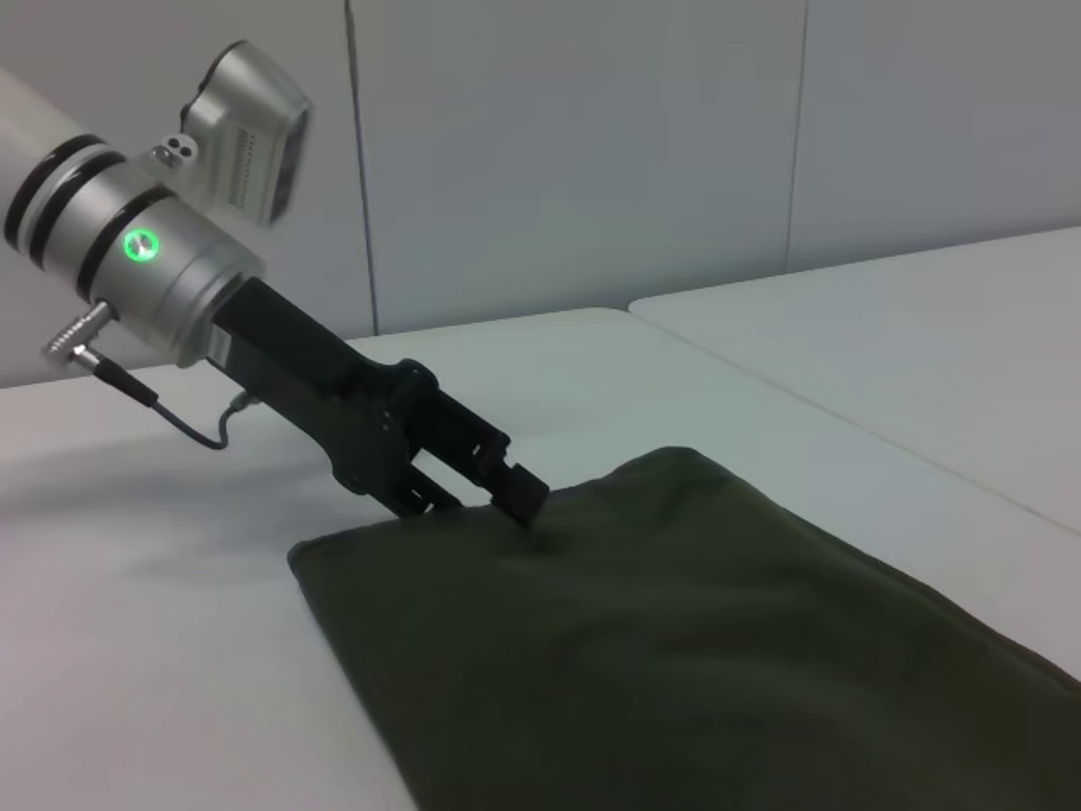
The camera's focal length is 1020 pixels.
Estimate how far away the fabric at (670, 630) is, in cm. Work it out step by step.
Actual size ≈ 25.9 cm
Endpoints: (323, 630), (988, 630)
Size in the image = 988 - 323 = 665 px
Depth = focal length × actual size / size in the image = 1020 × 25.9 / 665 = 39.7 cm
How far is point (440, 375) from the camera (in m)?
0.704
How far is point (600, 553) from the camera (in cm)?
45.0
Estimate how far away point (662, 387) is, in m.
0.675
